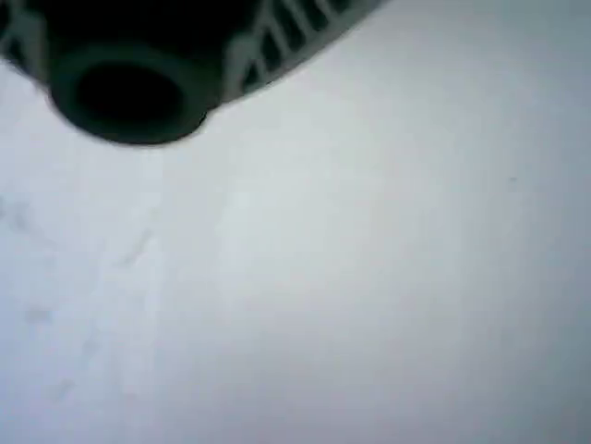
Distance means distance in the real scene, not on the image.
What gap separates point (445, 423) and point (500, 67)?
0.672 ft

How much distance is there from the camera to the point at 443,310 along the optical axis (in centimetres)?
23.8

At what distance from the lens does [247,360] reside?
0.811ft

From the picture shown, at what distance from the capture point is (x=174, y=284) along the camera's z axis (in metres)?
0.236

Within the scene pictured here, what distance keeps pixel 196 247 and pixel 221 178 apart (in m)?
0.041

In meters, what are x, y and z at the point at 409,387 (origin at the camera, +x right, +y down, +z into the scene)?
(0.071, 0.102, 0.250)

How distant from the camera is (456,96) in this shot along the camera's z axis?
0.685ft

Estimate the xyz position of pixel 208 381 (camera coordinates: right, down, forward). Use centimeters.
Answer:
(-4.9, 9.9, 25.1)

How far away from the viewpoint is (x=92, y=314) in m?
0.241

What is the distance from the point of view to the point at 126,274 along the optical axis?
235mm

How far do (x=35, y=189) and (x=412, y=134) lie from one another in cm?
20.0

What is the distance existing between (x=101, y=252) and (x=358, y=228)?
142 mm

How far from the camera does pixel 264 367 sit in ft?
0.814

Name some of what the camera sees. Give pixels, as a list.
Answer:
- sleeve [129, 92]

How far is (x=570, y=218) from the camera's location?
0.733 feet
